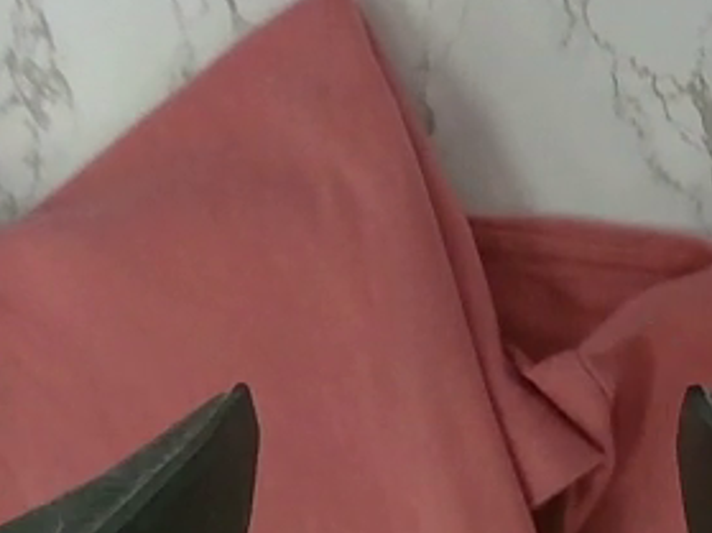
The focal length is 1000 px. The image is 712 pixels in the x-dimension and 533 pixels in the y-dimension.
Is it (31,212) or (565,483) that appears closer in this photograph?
(565,483)

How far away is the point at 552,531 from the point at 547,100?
108 mm

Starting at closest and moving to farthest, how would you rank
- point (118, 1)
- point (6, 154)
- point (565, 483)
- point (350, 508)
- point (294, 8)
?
1. point (565, 483)
2. point (350, 508)
3. point (294, 8)
4. point (118, 1)
5. point (6, 154)

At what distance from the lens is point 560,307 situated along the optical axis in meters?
0.25

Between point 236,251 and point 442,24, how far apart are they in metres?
0.08

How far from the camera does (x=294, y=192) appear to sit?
10.56 inches

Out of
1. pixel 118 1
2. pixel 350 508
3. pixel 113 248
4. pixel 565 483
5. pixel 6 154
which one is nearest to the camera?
pixel 565 483

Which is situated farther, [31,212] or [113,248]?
[31,212]

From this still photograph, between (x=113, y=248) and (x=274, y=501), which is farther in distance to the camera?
(x=113, y=248)

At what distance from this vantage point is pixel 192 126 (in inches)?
11.61

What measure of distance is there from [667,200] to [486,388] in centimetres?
6.4

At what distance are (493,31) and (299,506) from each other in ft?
0.44

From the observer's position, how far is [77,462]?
0.31m

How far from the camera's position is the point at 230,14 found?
1.007 feet

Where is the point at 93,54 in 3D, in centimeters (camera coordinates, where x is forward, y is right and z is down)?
(33.6, -8.4, -6.8)

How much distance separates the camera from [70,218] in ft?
1.02

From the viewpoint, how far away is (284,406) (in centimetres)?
26.8

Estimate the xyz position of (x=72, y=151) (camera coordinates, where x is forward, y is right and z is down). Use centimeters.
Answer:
(34.0, -9.2, -3.8)

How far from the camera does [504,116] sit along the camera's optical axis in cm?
26.1

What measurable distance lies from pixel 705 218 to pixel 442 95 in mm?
79

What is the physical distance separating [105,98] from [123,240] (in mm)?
61

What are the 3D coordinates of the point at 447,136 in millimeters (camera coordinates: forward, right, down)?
(269, 25, -35)

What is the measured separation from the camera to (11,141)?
1.165 ft
